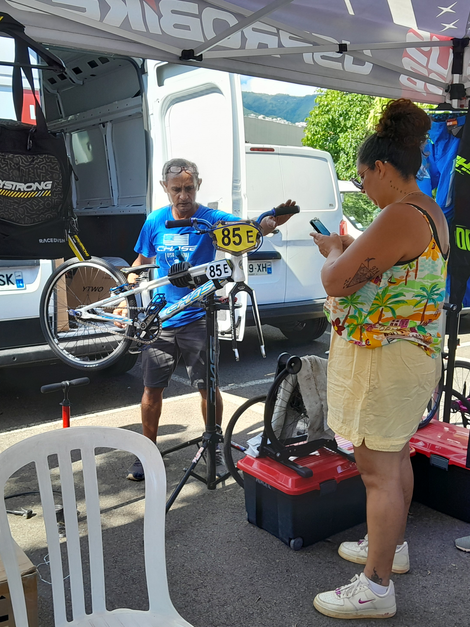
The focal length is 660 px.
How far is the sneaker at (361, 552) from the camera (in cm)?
267.0
